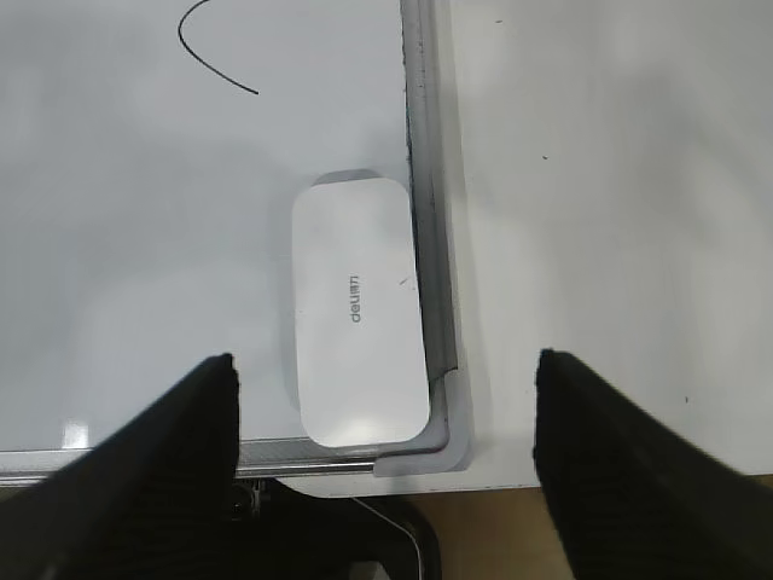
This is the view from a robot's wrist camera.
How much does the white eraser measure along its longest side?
About 129 mm
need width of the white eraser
About 59 mm
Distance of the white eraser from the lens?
About 270 mm
